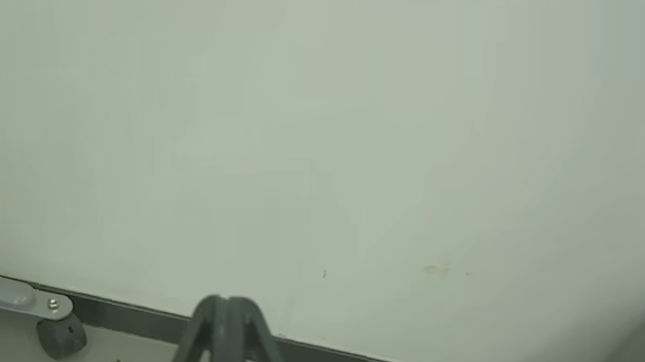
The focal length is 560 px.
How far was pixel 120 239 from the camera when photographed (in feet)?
2.113

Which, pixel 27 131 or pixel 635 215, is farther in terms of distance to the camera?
pixel 635 215

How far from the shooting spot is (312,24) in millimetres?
560

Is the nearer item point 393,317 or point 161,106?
point 161,106

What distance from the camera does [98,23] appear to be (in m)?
0.542

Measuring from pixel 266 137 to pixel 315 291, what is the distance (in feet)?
0.690

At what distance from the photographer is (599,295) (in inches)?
27.93

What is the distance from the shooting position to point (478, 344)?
0.737 m

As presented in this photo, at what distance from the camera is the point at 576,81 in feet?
1.958

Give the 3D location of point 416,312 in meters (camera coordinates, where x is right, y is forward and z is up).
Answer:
(0.120, 0.712, -0.166)

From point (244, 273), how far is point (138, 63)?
0.272 meters

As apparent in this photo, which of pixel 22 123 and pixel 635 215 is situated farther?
pixel 635 215

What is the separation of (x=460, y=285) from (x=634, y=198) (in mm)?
197

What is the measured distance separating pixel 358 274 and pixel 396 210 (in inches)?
3.75

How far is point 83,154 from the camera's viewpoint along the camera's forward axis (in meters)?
0.595

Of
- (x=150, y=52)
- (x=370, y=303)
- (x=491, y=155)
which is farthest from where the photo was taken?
(x=370, y=303)

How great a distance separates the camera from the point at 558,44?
1.907ft

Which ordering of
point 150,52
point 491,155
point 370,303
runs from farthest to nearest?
point 370,303 → point 491,155 → point 150,52

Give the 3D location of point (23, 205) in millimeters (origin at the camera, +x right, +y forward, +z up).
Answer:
(-351, 616, -23)

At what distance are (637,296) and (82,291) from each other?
68.4cm

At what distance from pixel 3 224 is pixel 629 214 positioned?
2.346 ft

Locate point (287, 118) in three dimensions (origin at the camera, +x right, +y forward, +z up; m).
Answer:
(-0.036, 0.595, 0.063)

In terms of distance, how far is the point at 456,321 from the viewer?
72.1cm
